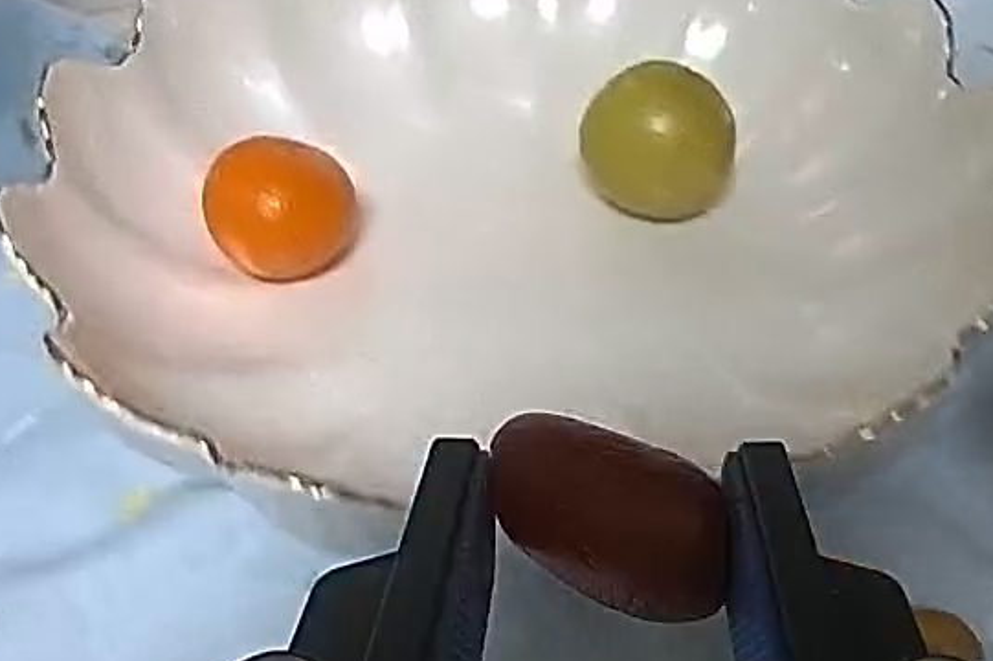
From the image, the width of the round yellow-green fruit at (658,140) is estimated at 4.8 cm.
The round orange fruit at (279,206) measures 4.8 cm across.
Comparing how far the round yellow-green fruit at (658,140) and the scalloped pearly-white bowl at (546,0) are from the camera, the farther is the scalloped pearly-white bowl.
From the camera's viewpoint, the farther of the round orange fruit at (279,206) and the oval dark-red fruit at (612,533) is the round orange fruit.
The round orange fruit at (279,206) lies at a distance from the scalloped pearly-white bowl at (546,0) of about 14.3 cm.
